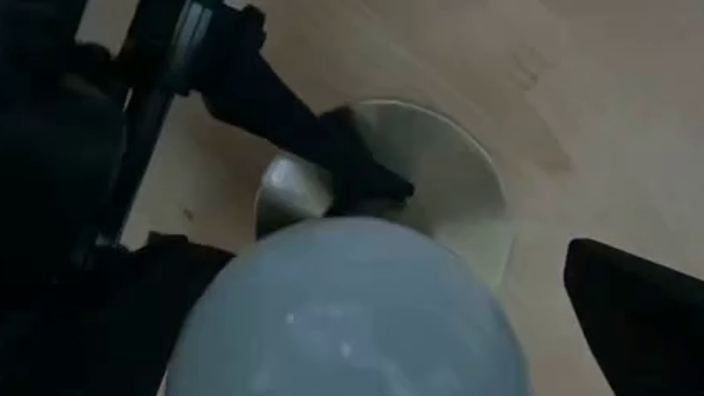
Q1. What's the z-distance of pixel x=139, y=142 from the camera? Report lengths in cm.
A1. 16.2 centimetres

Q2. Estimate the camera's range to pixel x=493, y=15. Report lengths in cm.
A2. 20.4 centimetres

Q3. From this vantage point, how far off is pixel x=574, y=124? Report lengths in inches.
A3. 8.4 inches

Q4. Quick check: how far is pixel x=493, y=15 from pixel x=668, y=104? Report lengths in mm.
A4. 75 millimetres

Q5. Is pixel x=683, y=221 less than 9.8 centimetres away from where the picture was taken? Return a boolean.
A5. False

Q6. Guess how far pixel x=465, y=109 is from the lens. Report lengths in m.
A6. 0.215 metres

